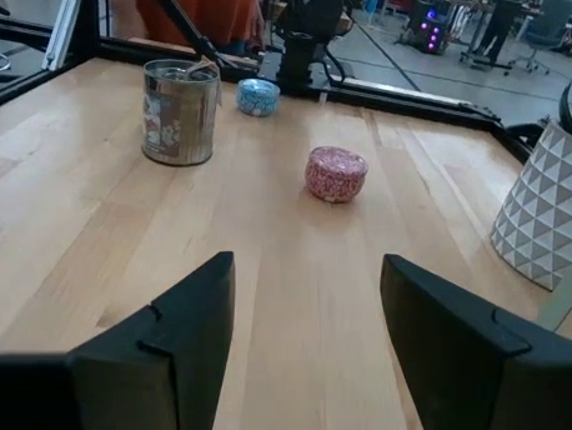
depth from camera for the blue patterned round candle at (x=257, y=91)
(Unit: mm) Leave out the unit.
570

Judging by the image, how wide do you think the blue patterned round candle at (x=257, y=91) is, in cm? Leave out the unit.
6.1

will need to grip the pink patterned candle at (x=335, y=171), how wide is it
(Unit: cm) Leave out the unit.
5.9

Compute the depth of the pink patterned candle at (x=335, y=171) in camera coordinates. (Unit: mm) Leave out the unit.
402

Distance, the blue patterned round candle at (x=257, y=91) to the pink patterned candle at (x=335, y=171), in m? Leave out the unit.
0.225

